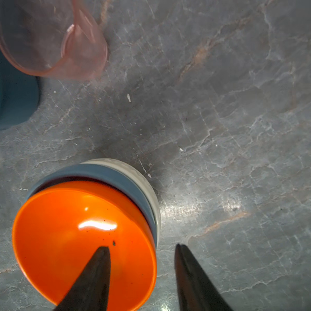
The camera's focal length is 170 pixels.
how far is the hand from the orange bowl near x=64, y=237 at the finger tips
10.3 cm
